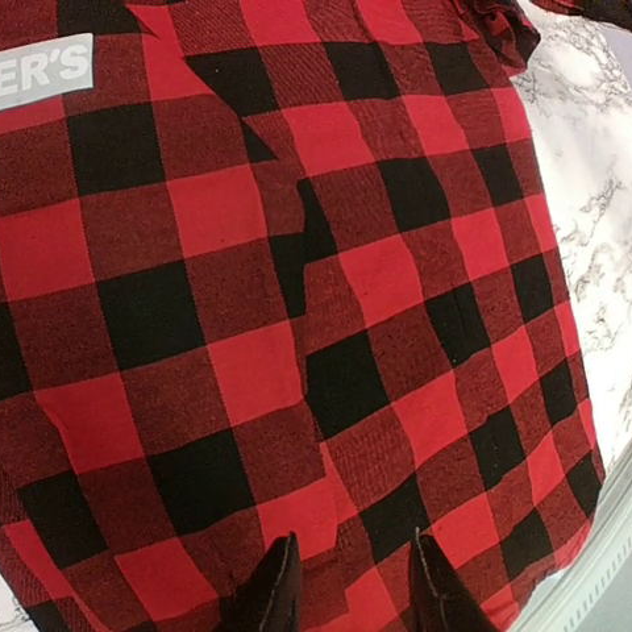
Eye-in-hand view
Query: Please give the horizontal and the vertical move that line up the jaws with the flannel shirt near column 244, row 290.
Result: Left by 1.8 inches and up by 0.9 inches.
Query: How distant is the white lettering near column 4, row 71 from the gripper fingertips?
Result: 8.7 inches.
